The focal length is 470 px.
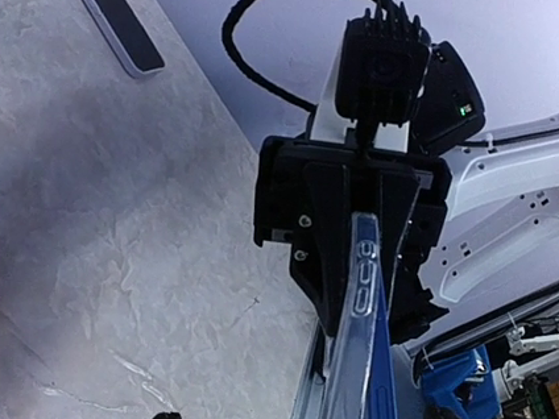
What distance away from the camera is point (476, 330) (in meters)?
0.79

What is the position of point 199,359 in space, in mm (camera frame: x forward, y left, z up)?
(360, 65, -120)

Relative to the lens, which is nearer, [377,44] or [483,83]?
[377,44]

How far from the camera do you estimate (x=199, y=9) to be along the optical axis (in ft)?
2.27

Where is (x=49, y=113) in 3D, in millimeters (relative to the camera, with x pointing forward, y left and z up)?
(338, 185, 76)

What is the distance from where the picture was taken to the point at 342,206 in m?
0.20

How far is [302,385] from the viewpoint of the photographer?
0.47 m

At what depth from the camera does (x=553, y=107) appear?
2.063 feet

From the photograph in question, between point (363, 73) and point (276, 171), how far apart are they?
67 millimetres

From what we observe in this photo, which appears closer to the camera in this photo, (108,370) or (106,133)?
(108,370)

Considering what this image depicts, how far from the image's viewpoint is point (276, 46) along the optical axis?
0.69 metres

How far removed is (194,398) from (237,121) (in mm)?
493

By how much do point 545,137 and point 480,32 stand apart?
32.1 cm

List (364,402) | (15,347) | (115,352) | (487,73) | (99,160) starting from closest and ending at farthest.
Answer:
(364,402), (15,347), (115,352), (99,160), (487,73)

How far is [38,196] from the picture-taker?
0.29m

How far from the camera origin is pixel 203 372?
357 mm

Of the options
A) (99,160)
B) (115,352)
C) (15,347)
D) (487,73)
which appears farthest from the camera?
(487,73)

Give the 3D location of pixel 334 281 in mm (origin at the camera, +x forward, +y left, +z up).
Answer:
(186, -22, -29)

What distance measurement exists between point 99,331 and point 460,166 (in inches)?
11.66

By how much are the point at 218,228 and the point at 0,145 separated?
251 millimetres

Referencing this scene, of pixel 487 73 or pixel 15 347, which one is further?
pixel 487 73

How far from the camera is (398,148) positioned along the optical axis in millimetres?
241

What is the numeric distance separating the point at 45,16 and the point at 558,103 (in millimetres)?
703
